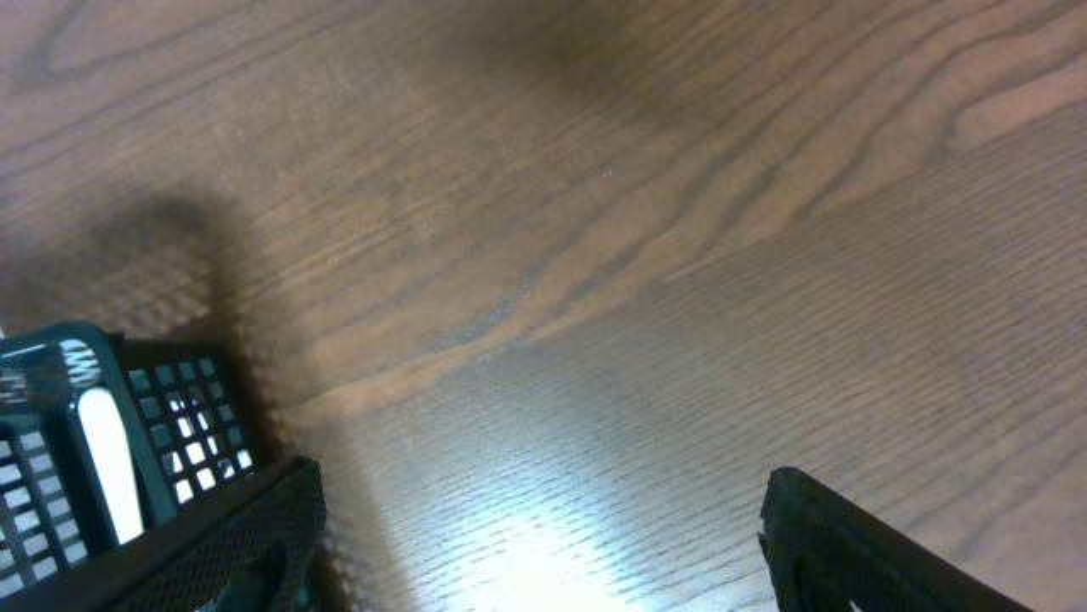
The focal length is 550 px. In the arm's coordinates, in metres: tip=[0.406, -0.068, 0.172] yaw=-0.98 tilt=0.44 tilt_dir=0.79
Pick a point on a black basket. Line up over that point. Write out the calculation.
Black basket: pixel (167, 379)
Where the gripper would land: (573, 373)
Error right in the image: about -0.175 m
Error up in the image: about -0.001 m
Image right, in the arm's axes = (cos(yaw), sin(yaw)) = (cos(-0.98), sin(-0.98)) = (0.557, -0.830)
Image up, in the arm's axes = (-sin(yaw), cos(yaw)) = (0.830, 0.557)
Move = error right * image right + error up * image up = -0.175 * (0.557, -0.830) + (-0.001) * (0.830, 0.557) = (-0.098, 0.145) m
New position = tip + move = (0.406, -0.068) + (-0.098, 0.145) = (0.308, 0.077) m
Length of the move = sqrt((-0.098)^2 + 0.145^2) = 0.175 m
Already lined up (within 0.02 m)? 0.175 >= 0.02, so no
